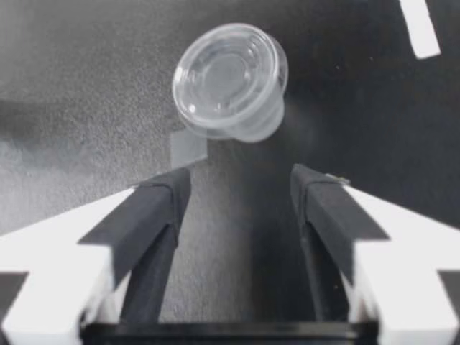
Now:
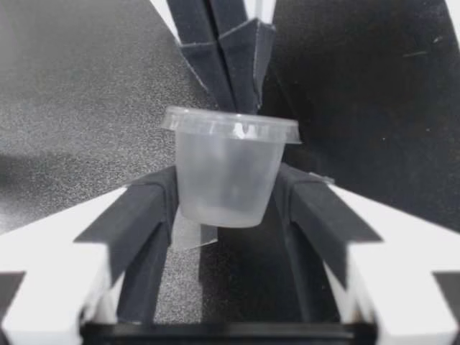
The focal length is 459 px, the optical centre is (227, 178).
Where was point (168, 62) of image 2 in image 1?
[163, 20]
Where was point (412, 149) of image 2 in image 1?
[357, 76]
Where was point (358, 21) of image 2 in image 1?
out of view
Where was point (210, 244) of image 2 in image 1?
[199, 160]
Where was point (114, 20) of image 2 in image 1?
out of view
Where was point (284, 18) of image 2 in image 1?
out of view
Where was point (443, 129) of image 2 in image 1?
[381, 58]
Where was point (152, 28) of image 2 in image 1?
out of view
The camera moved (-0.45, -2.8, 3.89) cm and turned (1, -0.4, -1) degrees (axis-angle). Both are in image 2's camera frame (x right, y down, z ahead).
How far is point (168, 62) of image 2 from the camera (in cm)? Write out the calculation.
In image 1: (163, 20)
Lens distortion: small
Corrected for the turn = (163, 20) rotated by (-1, 0.4, 1) degrees = (169, 28)
Disparity in y = 28 - 62 = -34 px
Pixels from centre = 28 - 178 = -150 px
Depth = (focal length × move down - pixels from centre × move ahead) / disparity = (459 × (-2.8) - (-150) × 3.89) / (-34) = (-1285.2 - (-583.5)) / (-34) = -701.7 / (-34) = 20.6 cm
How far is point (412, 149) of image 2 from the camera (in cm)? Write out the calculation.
In image 1: (357, 76)
Lens distortion: small
Corrected for the turn = (357, 76) rotated by (-1, 0.4, 1) degrees = (362, 86)
Disparity in y = 86 - 149 = -63 px
Pixels from centre = 86 - 178 = -92 px
Depth = (focal length × move down - pixels from centre × move ahead) / disparity = (459 × (-2.8) - (-92) × 3.89) / (-63) = (-1285.2 - (-357.88)) / (-63) = -927.32 / (-63) = 14.7 cm
